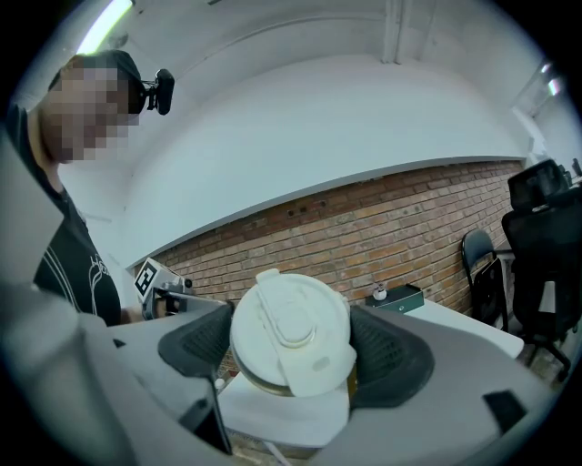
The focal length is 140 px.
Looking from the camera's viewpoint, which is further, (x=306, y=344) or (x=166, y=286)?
(x=166, y=286)

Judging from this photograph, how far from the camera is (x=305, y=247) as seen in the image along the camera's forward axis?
732 millimetres

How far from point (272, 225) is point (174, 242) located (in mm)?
784

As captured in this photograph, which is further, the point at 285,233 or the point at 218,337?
the point at 285,233

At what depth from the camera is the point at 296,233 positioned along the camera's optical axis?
75.5cm

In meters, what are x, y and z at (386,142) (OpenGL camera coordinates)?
(0.502, 0.506, -0.557)

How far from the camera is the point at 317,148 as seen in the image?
637 mm

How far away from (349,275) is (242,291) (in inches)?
24.67

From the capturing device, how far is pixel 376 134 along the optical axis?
574 mm

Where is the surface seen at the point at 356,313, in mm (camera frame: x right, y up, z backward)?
(41, -48, -76)

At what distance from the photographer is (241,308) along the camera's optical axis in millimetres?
79

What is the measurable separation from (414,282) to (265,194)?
2.991ft

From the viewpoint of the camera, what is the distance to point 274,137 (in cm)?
70.7

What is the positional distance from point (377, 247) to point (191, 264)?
126.5 centimetres

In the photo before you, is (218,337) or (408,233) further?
(408,233)

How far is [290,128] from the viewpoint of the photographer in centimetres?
69.1

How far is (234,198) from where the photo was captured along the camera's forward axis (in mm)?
717
